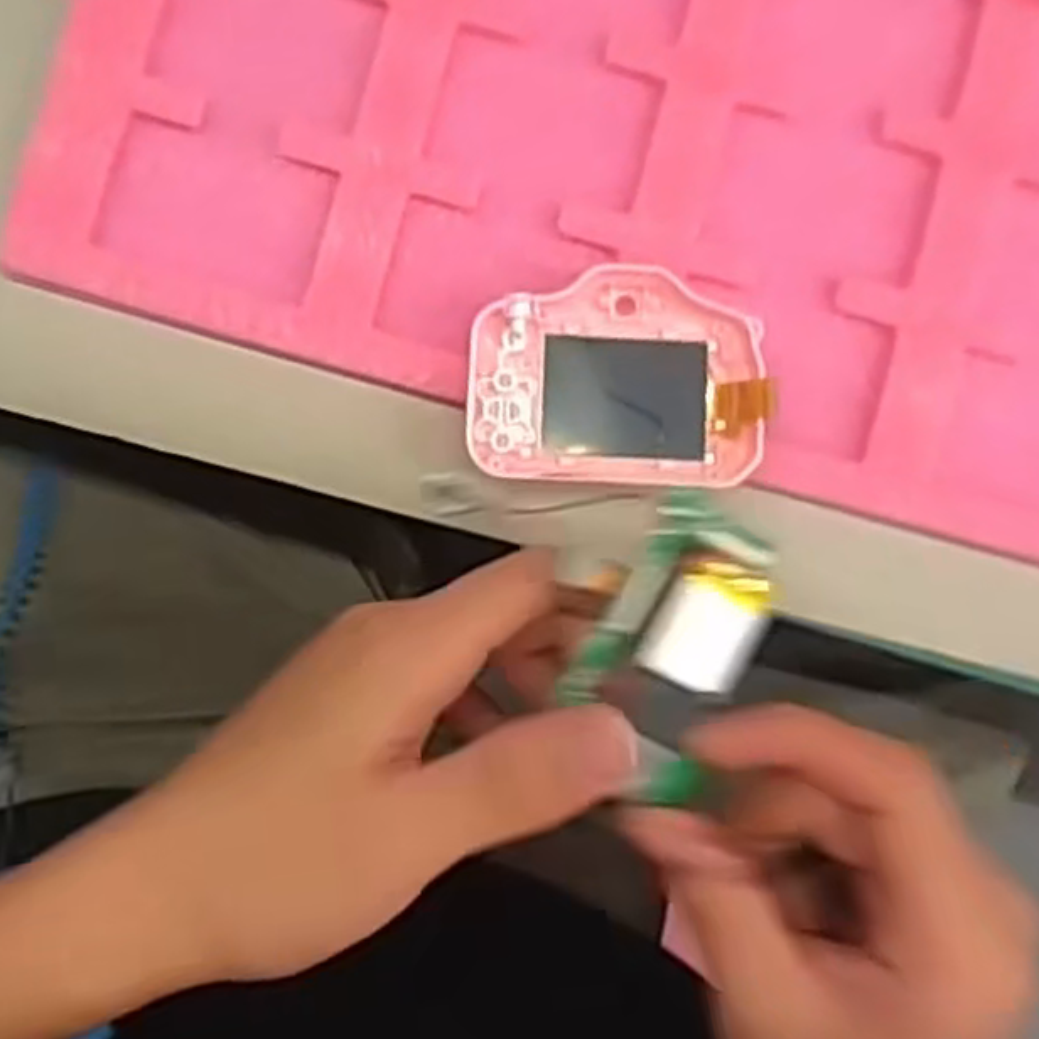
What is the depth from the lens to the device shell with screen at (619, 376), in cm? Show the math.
Edges: (465, 382), (771, 382)
True span across the line of sight ≈ 8.9 cm
Apparent span = 771 − 465 = 306 px
Focal length ≈ 1170 px
Depth = focal length × true span ÷ apparent span = 1170 × 8.9 ÷ 306 = 34.0 cm
